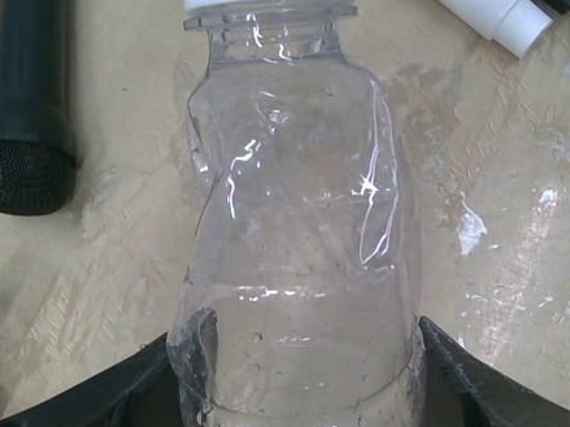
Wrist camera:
[request] Depth check: which is nearer the camera, the spot at pixel (x=188, y=51) or the spot at pixel (x=242, y=268)? Reply in plain English.
[reply] The spot at pixel (x=242, y=268) is closer.
[request] The spot at pixel (x=130, y=343): more than 14 cm from the lens or not?
[reply] Yes.
[request] The spot at pixel (x=188, y=166) further away than the spot at pixel (x=260, y=393)?
[reply] Yes.
